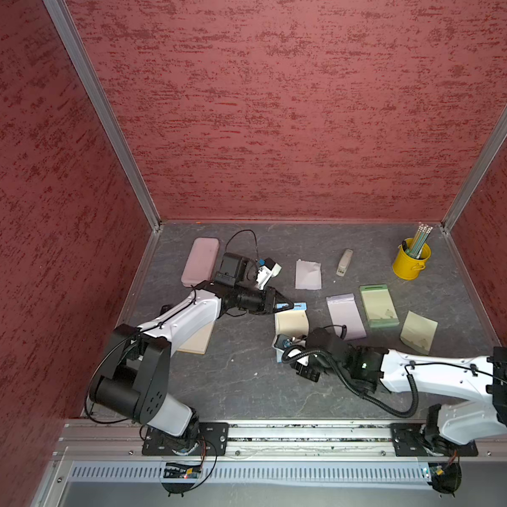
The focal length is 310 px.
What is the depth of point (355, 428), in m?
0.785
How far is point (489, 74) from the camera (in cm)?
83.7
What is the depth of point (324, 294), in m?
1.023
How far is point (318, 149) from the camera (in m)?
1.005
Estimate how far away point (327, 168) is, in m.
1.060
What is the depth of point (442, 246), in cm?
118.5
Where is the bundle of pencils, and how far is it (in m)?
(422, 231), 0.979 m
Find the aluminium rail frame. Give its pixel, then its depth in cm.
(260, 464), 73.1 cm
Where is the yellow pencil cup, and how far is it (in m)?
(406, 267), 1.018 m
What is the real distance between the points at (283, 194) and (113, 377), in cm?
84.5
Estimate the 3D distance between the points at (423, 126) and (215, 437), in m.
1.053
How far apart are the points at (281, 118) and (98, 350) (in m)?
0.885
